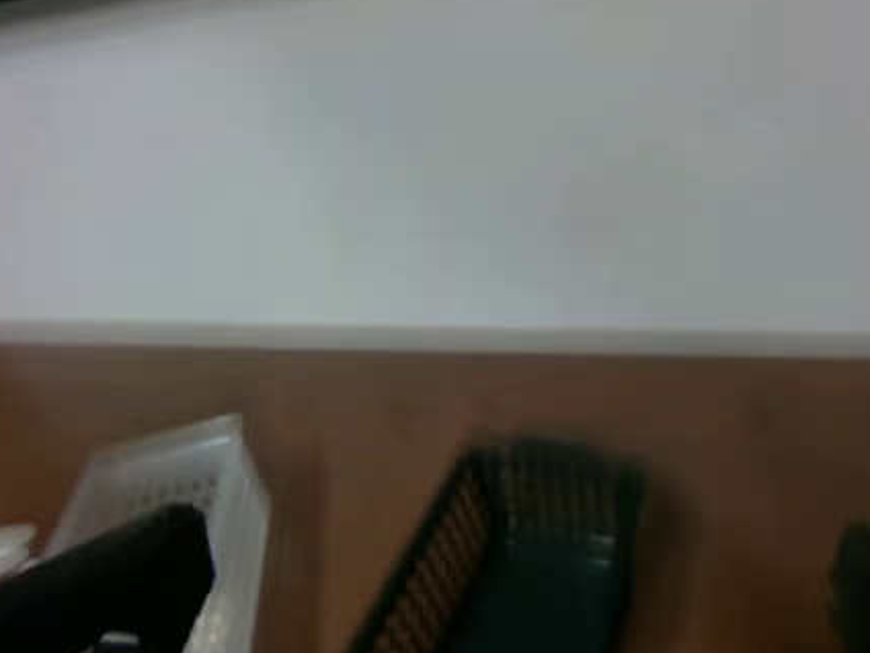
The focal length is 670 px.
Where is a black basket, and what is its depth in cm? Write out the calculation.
Position in the image: (495, 612)
Opposite edges: (400, 560), (628, 591)
Apparent span = sqrt((628 - 400)^2 + (591 - 560)^2) = 230 px
True span ≈ 14.8 cm
Depth = focal length * true span / apparent span = 670 * 14.8 / 230 = 43.1 cm
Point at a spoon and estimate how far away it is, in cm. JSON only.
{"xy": [3, 539], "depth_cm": 58.7}
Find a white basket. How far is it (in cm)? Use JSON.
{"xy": [185, 465], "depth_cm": 51.7}
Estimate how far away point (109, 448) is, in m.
0.669
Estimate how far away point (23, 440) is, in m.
0.709
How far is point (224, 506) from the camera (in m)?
0.460
